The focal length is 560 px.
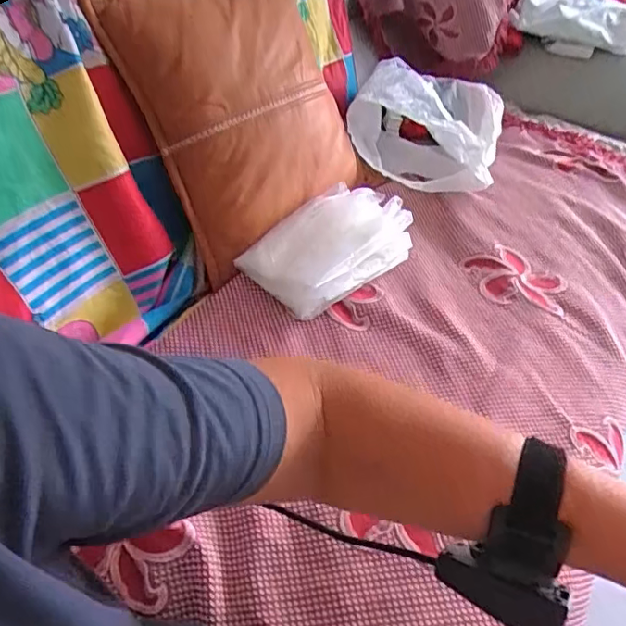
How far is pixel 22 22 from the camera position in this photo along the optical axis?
1.994ft

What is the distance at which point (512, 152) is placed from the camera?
1.061m

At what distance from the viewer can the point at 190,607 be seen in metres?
0.534

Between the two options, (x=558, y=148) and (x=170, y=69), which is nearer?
(x=170, y=69)

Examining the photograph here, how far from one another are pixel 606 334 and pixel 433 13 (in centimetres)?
79.9

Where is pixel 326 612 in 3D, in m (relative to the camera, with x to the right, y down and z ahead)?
(0.013, 0.282, 0.534)

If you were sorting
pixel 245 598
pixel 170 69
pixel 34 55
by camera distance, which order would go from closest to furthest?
pixel 245 598 → pixel 34 55 → pixel 170 69

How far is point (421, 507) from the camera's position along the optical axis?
0.302 metres

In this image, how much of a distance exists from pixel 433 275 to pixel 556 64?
75.9 centimetres

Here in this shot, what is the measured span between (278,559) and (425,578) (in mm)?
143

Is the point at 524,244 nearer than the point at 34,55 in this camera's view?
No

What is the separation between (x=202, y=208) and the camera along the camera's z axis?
0.775m

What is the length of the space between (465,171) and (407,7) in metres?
0.456

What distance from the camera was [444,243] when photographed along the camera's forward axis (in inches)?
33.60

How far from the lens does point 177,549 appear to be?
545 millimetres

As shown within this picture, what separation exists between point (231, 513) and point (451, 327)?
379 millimetres

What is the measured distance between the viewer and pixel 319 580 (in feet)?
1.793

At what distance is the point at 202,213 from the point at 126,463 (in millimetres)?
608

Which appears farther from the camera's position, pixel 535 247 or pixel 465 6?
pixel 465 6

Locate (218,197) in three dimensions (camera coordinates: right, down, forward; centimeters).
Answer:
(-13.2, -16.0, 77.4)

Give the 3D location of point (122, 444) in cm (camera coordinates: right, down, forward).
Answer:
(-7.1, 4.9, 20.7)

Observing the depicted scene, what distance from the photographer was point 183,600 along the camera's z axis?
0.536 m

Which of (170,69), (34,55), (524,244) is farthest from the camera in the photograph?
(524,244)
